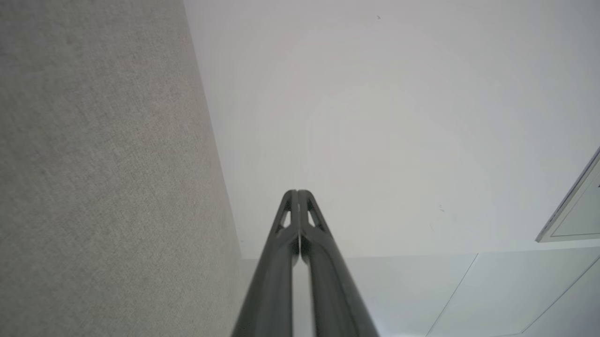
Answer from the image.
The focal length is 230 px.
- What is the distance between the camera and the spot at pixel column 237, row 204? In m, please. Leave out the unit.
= 0.730
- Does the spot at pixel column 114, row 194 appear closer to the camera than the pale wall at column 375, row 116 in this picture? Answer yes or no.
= yes
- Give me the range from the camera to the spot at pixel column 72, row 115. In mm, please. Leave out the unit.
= 147
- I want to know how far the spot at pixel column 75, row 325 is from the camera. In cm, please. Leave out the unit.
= 14.3
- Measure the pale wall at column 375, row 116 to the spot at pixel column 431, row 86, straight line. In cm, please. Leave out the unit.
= 13.4
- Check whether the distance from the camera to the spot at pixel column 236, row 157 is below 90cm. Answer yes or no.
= yes
